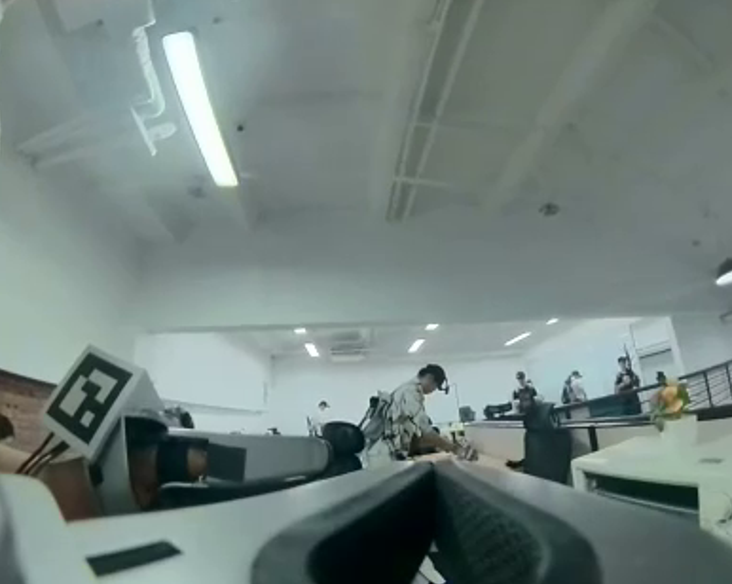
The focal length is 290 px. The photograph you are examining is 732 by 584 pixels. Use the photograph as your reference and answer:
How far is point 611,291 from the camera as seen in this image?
3.119 meters

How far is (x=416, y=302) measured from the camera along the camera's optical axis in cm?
309.5

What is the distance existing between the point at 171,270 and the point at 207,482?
12.584 feet

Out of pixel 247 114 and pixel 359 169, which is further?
pixel 359 169

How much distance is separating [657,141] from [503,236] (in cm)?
218.9

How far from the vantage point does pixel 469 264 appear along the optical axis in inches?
127.31

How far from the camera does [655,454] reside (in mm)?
353

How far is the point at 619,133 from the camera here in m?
2.038

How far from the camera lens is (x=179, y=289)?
316.6cm

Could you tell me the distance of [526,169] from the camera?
8.692 feet

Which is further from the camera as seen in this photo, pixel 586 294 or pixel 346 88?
pixel 586 294

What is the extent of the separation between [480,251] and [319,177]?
202.3 centimetres

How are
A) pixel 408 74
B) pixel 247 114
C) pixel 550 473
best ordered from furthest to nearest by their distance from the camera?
pixel 247 114 > pixel 408 74 > pixel 550 473

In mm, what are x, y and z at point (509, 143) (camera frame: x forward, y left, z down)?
(2486, -1362, -1544)

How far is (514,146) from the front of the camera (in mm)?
2524

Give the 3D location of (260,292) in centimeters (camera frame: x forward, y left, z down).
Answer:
(312.2, 114.0, 0.0)

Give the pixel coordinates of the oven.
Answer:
[689,490]

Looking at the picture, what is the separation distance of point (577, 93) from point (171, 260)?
14.892ft
